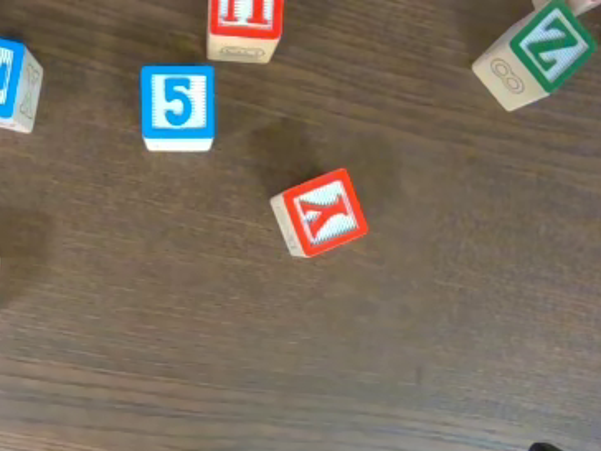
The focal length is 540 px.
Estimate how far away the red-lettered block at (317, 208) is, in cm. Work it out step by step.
Actual size ≈ 3.0 cm
Endpoints: (307, 183), (333, 248)
Size in the image = sqrt((333 - 307)^2 + (248 - 183)^2) = 70 px
Depth = focal length * actual size / size in the image = 540 * 3.0 / 70 = 23.1 cm
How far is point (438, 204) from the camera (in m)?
0.26
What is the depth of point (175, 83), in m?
0.22
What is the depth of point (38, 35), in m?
0.24
